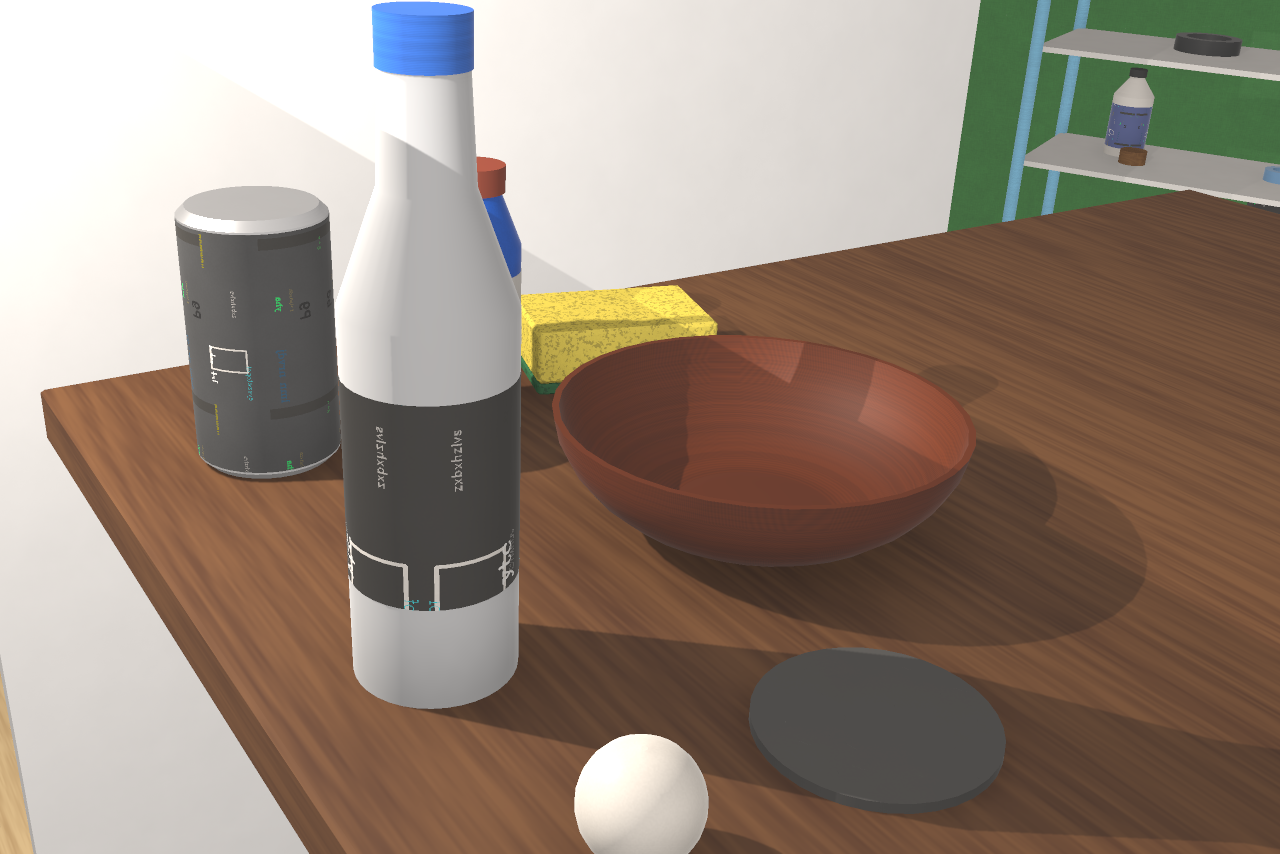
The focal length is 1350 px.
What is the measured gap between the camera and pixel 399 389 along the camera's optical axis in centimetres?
41.9

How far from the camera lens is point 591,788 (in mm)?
388

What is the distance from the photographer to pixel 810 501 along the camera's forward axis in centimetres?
61.5

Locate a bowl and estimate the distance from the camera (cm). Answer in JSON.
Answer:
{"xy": [762, 446], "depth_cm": 65.5}

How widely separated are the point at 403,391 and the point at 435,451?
0.074ft

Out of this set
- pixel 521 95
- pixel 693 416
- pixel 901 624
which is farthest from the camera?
pixel 521 95

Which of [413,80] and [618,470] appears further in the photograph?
[618,470]

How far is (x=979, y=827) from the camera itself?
426 mm

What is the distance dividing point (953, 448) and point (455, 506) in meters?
0.250

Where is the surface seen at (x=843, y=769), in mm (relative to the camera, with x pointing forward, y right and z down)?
(443, 67, 113)

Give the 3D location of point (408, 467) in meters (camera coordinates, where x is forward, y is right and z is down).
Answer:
(0.429, -0.074, 0.013)

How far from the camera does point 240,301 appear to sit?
57.9 centimetres

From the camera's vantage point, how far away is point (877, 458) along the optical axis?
0.630 meters

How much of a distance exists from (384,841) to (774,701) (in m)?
0.145

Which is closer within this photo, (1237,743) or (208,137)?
(1237,743)

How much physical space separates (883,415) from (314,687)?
11.81 inches

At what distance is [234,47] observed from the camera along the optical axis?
38.30 inches

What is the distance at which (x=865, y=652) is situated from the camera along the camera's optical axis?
1.658ft

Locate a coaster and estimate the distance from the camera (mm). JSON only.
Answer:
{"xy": [877, 730], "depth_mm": 462}
